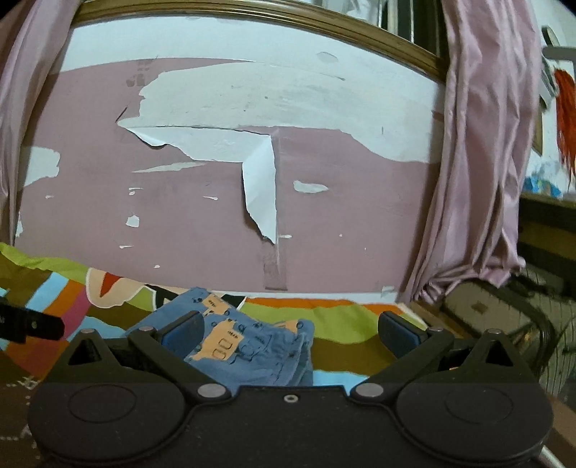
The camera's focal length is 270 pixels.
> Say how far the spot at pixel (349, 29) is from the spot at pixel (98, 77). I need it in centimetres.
In the real scene, the spot at pixel (349, 29) and the spot at pixel (98, 77) are separated by 52.6cm, point to point.
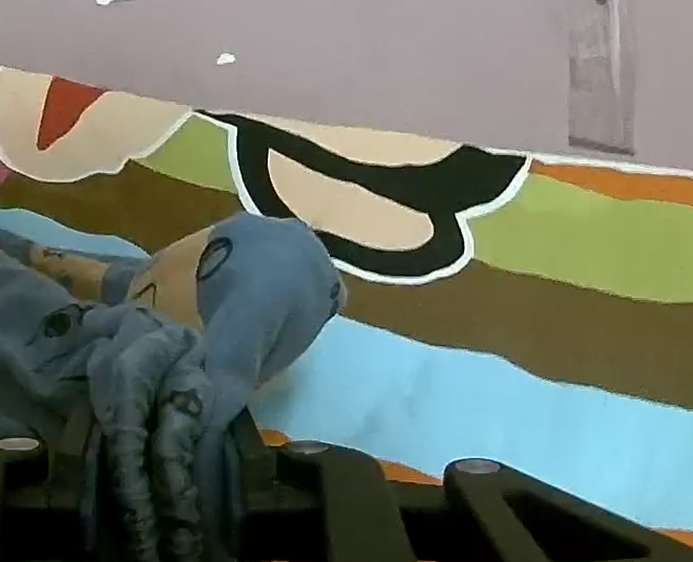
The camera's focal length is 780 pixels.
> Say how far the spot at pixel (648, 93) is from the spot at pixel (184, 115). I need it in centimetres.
In the real scene, the spot at pixel (648, 93) and the spot at pixel (184, 115) are separated by 28.3cm, point to point.
